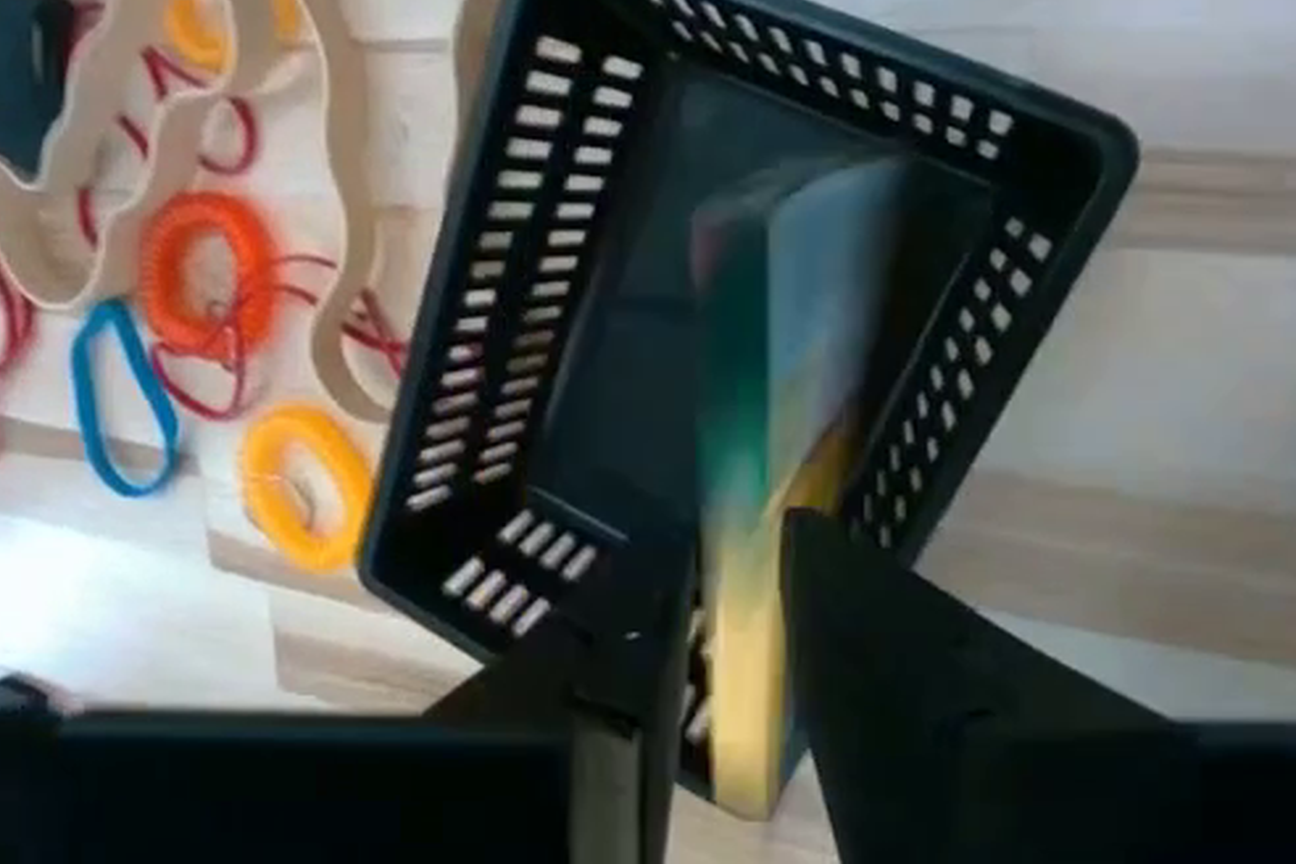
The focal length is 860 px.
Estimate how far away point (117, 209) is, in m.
0.264
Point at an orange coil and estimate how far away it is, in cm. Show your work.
Pixel: (198, 214)
Edge pixels: (209, 193), (209, 356)
Size in the image = 356 - 193 = 163 px
Actual size ≈ 5.2 cm
Distance from the camera = focal length * actual size / size in the image = 860 * 5.2 / 163 = 27.4 cm
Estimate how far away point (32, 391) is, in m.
0.319
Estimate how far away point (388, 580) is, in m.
0.205
